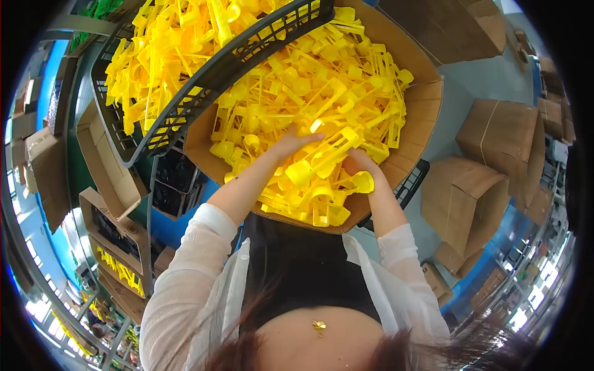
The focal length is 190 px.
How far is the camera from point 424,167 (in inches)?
24.71

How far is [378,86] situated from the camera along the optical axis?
18.02 inches

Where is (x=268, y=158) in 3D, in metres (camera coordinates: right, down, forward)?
(-0.044, -0.059, 0.362)

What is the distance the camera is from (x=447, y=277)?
1.159 meters

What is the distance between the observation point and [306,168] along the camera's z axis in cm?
35.5

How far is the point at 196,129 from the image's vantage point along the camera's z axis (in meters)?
0.492

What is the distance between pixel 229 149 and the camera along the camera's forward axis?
1.689 feet

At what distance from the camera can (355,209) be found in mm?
503

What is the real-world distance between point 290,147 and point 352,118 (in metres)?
0.190

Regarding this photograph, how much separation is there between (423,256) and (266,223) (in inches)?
68.74

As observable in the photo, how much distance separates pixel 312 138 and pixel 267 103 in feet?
0.755

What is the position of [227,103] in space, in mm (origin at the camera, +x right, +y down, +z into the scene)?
(-185, -249, 490)

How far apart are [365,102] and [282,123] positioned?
0.265 metres

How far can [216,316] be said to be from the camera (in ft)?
0.482

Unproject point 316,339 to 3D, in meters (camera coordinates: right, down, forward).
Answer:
(0.025, 0.151, 0.145)

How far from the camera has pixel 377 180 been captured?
1.277ft

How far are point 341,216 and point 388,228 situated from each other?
0.456 feet
